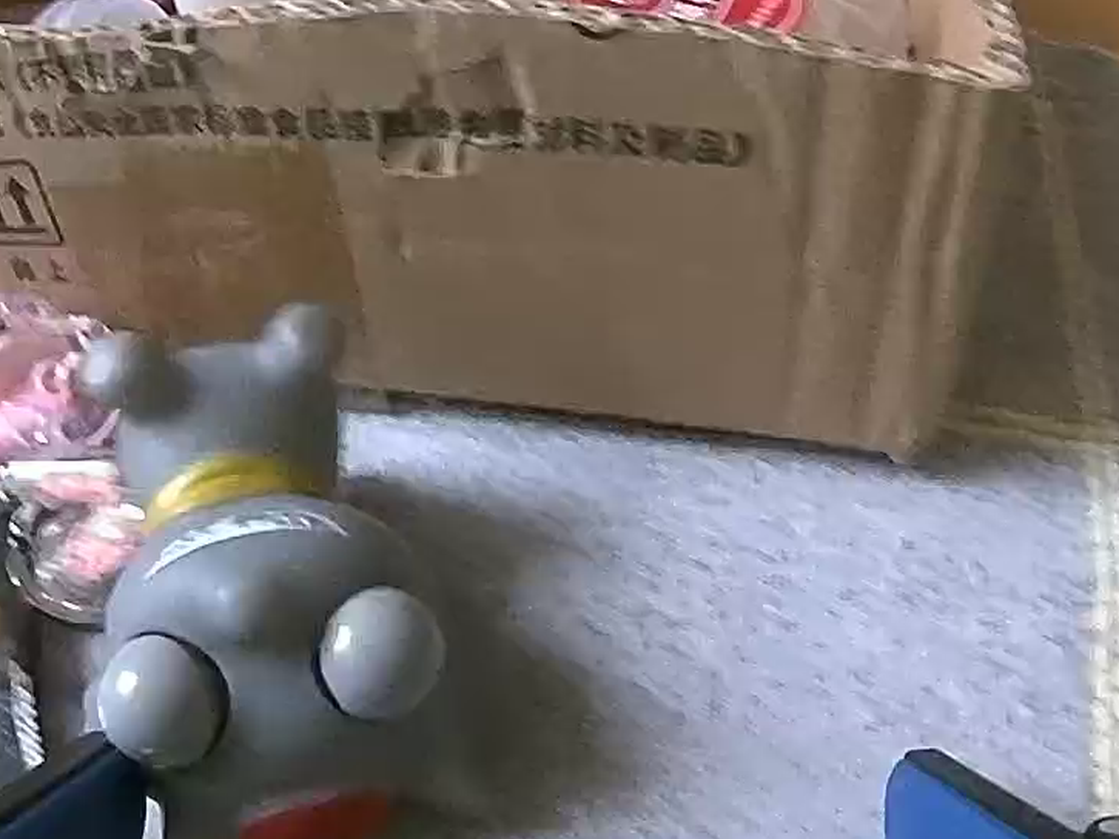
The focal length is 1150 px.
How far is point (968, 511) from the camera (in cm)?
18.8
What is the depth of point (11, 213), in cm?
18.8
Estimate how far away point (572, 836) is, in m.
0.156
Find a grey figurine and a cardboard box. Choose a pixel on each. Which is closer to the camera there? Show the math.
Grey figurine: pixel (272, 682), depth ≈ 12.9 cm
Cardboard box: pixel (572, 208), depth ≈ 16.4 cm
Comparison: 12.9 < 16.4
Closer to the camera: grey figurine
